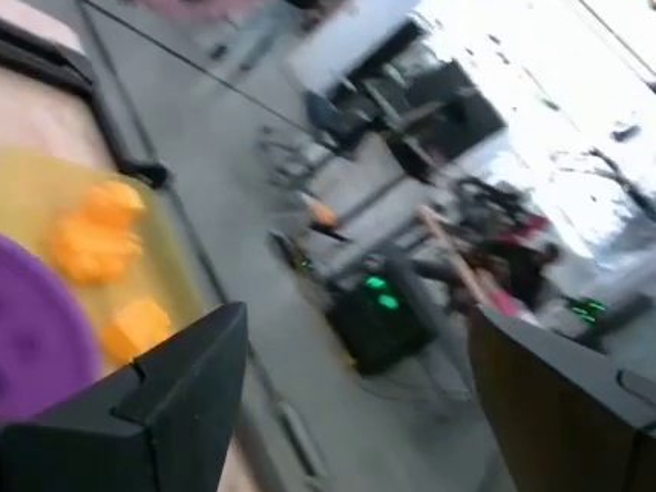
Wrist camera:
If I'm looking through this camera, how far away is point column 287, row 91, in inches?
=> Point column 287, row 91 sits about 180 in away.
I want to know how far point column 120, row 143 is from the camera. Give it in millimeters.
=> The depth is 675 mm.
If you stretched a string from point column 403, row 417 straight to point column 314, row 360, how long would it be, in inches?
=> roughly 33 in
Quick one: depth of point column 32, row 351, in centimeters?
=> The camera is 30 cm from point column 32, row 351.
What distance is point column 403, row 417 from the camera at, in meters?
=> Point column 403, row 417 sits about 3.13 m away.
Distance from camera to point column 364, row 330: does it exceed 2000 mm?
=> yes
